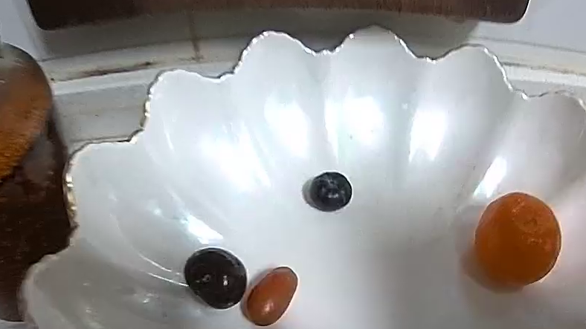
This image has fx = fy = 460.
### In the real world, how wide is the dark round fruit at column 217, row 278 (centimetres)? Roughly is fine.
3 cm

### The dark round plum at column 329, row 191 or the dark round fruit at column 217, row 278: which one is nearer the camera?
the dark round fruit

